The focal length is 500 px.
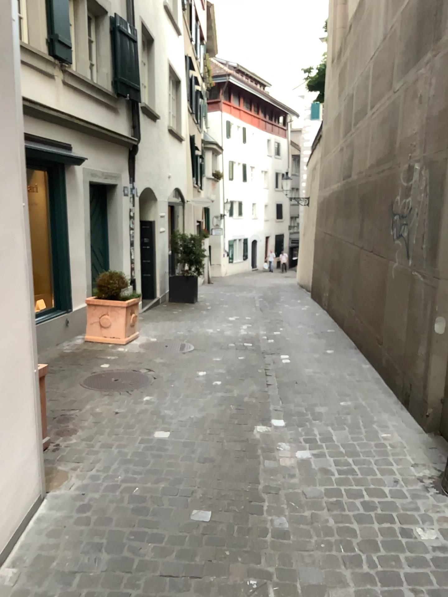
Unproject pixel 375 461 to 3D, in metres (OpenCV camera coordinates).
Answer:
(0.96, 1.05, 3.19)

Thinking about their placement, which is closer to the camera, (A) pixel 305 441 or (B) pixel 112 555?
(B) pixel 112 555

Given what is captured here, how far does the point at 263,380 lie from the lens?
16.1 feet

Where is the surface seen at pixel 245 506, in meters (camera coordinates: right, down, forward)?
(0.11, 1.13, 2.69)

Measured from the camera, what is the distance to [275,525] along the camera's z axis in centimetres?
254

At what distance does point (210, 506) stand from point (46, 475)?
0.90m

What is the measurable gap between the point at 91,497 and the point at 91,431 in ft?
2.89

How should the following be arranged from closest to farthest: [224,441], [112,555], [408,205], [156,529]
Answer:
[112,555] → [156,529] → [224,441] → [408,205]

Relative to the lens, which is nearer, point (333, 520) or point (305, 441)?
point (333, 520)

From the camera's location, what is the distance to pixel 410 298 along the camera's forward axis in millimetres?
4141

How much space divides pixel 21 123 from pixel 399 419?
3264 mm

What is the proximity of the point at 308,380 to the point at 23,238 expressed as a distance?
3.32 meters

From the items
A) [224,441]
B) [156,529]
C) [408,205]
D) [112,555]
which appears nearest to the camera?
[112,555]

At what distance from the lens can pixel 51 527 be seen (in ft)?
8.01

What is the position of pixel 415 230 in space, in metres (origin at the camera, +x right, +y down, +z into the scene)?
(1.56, -0.54, 4.12)

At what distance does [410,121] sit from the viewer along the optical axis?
4.24 metres

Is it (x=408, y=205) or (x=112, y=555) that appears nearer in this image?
(x=112, y=555)

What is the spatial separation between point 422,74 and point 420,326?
1985mm

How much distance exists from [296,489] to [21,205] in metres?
2.12

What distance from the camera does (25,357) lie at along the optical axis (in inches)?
91.4

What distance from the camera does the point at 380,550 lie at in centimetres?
235

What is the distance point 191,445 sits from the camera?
3412 mm

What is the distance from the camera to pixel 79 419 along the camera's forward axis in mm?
3766
